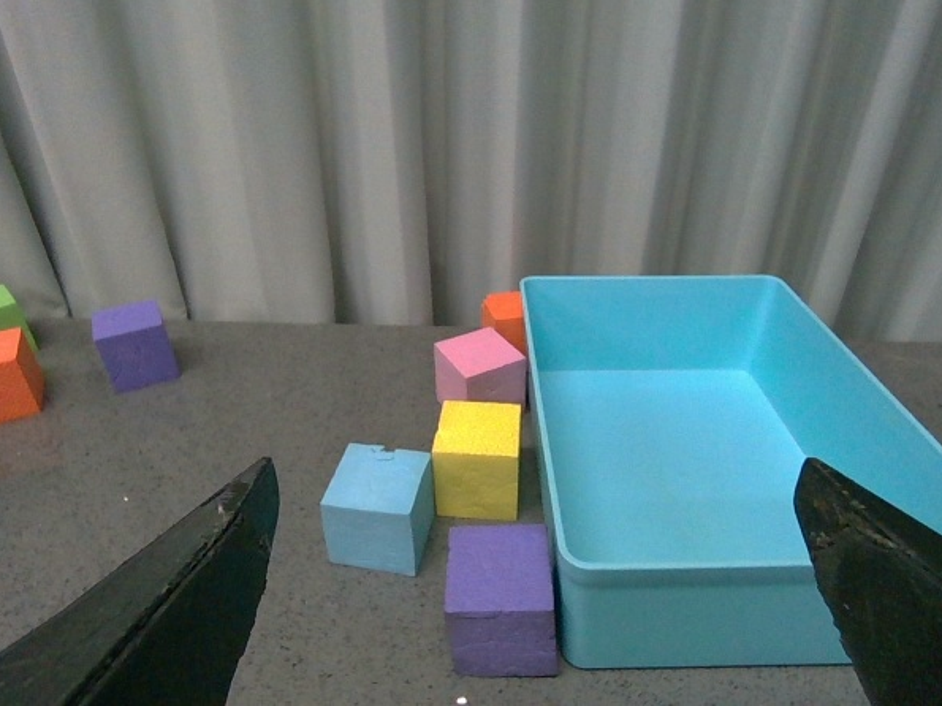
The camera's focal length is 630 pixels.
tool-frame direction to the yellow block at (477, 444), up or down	Down
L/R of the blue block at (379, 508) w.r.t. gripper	Left
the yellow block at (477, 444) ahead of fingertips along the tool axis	26.7cm
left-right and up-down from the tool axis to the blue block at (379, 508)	6.8cm left / 22.7cm down
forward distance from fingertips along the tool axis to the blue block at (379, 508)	21.4cm
